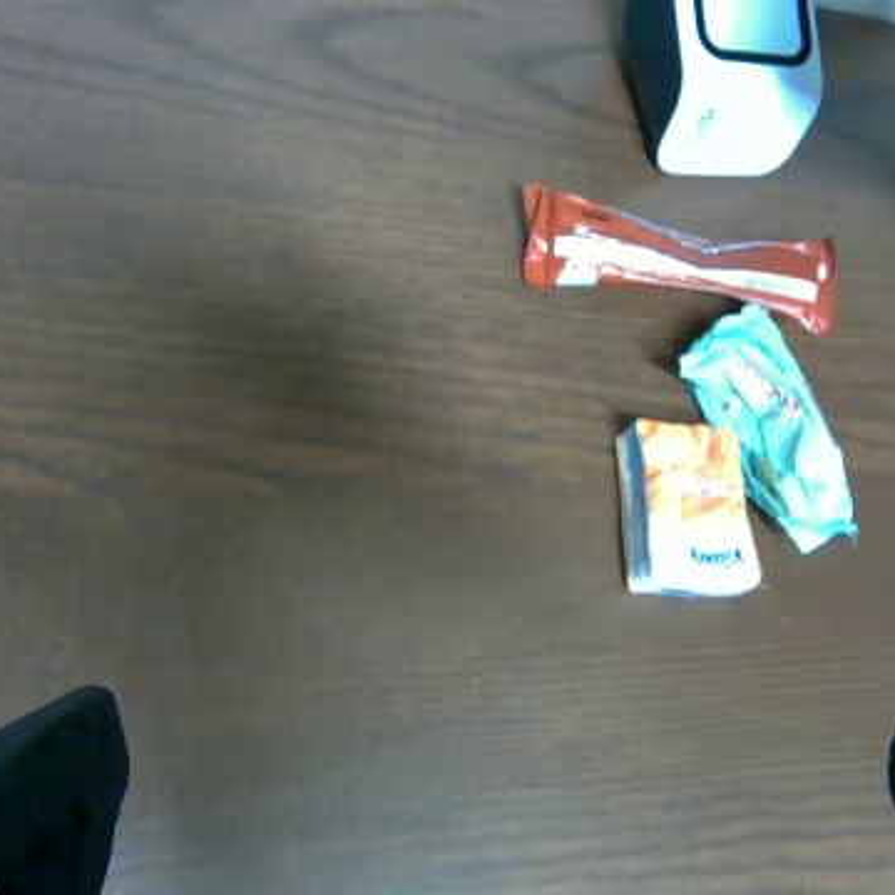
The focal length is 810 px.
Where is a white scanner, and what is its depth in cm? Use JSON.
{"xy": [719, 53], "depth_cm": 40.3}
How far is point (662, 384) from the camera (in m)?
0.40
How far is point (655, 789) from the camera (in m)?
0.32
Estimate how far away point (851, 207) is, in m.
0.49
